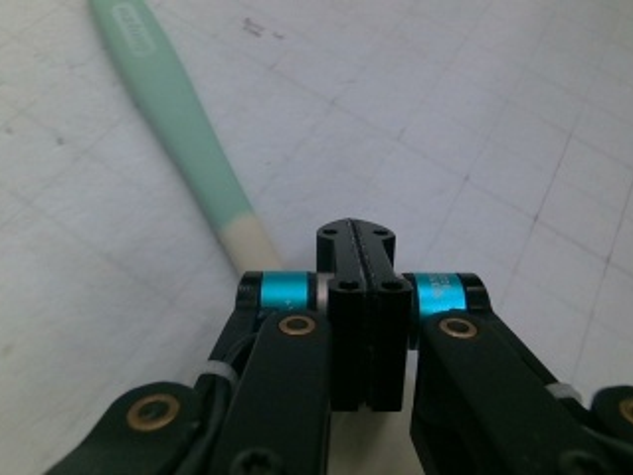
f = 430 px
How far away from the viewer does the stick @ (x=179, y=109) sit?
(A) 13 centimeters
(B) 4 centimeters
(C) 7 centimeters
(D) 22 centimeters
A
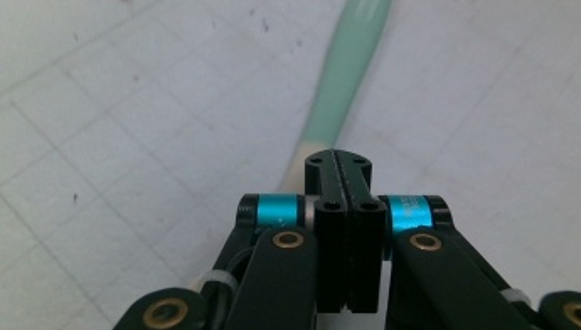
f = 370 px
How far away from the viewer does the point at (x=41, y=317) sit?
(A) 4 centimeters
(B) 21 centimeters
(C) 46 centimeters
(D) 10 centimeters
D
